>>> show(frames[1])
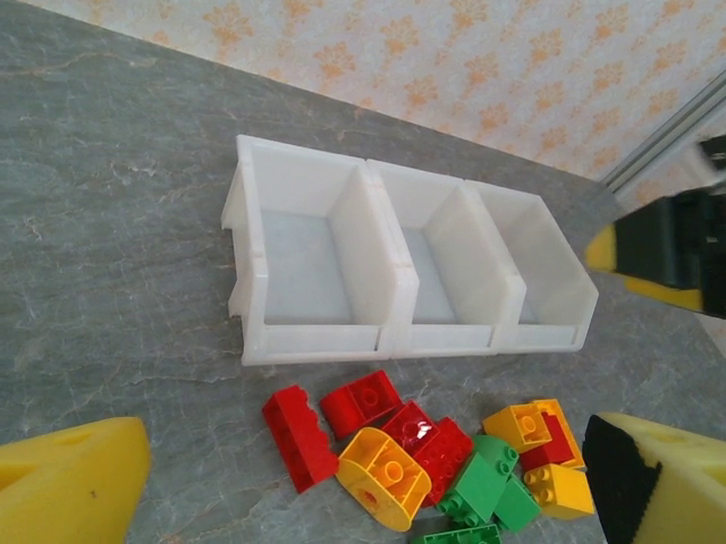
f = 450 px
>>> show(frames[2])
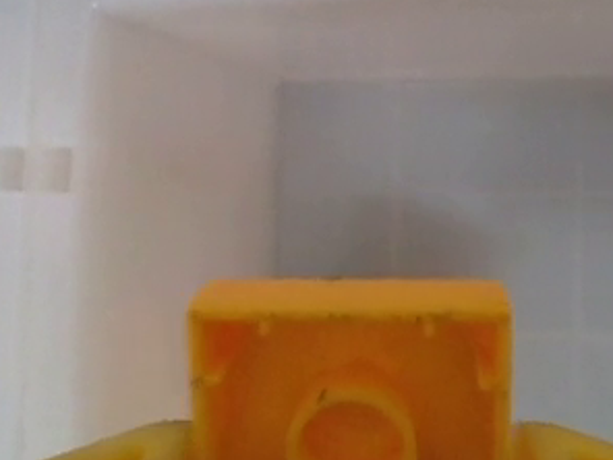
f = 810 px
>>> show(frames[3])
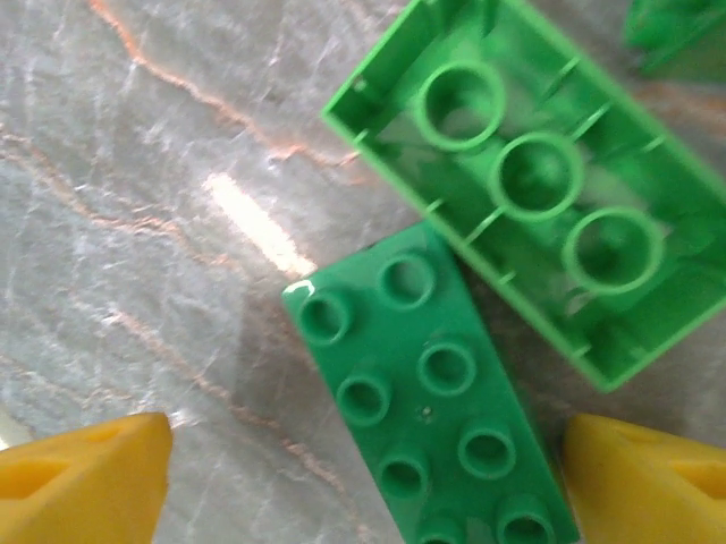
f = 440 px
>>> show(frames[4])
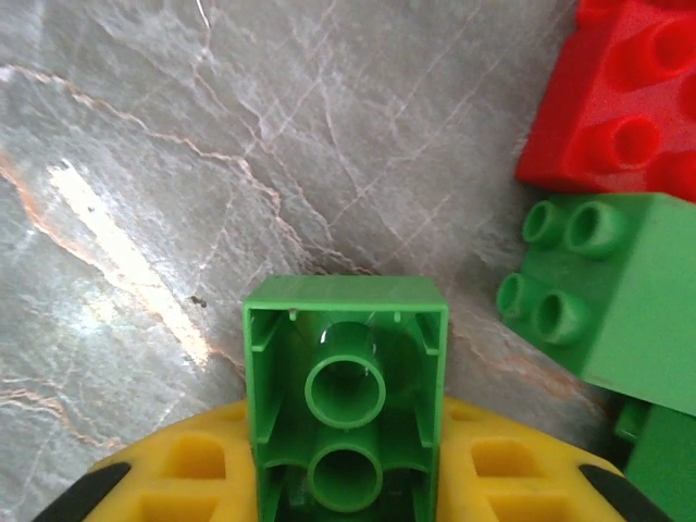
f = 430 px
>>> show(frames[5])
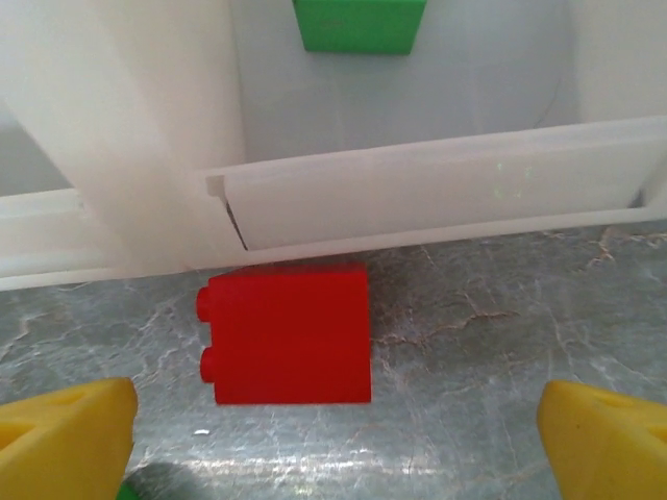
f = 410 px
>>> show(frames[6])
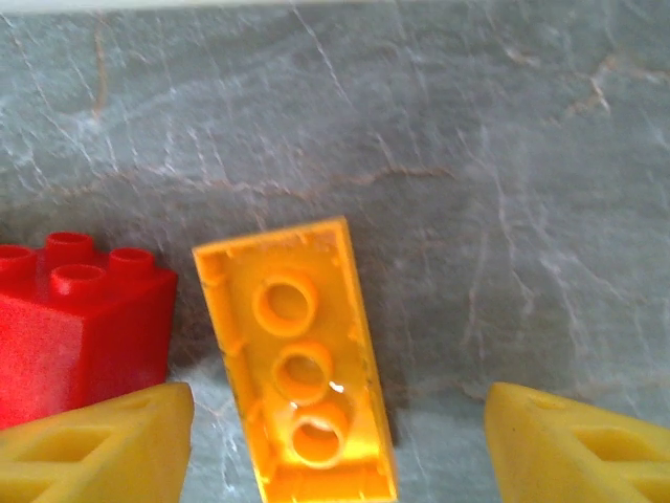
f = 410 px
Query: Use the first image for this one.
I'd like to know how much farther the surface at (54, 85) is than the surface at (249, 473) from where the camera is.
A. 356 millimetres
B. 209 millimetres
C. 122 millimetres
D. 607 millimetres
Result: C
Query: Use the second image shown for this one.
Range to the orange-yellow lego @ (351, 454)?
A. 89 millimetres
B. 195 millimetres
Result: A
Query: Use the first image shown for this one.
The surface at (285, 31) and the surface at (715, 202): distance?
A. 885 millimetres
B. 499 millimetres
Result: B
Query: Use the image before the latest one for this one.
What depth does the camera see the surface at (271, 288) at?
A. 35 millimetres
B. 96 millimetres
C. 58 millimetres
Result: B
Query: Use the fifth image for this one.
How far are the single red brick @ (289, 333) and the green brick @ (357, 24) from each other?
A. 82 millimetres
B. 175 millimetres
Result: A
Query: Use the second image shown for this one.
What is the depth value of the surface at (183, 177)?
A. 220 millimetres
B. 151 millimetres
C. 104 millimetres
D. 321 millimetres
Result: B
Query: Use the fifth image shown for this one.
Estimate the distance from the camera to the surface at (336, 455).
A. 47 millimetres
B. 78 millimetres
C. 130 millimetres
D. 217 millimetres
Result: C
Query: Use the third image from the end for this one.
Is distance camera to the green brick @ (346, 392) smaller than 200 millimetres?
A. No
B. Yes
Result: B
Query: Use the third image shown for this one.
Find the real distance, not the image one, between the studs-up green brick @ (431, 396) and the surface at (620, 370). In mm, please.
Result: 31 millimetres
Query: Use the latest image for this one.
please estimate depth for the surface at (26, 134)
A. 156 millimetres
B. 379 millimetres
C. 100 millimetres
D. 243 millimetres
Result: C
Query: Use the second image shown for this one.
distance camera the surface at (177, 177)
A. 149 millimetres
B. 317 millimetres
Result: A
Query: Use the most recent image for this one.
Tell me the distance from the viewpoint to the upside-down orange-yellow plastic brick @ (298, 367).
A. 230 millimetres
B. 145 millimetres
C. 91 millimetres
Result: C
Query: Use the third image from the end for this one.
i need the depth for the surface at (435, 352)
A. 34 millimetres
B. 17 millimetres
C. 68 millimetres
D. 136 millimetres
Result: C
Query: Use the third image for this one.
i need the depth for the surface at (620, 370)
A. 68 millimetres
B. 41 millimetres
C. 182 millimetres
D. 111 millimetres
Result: A
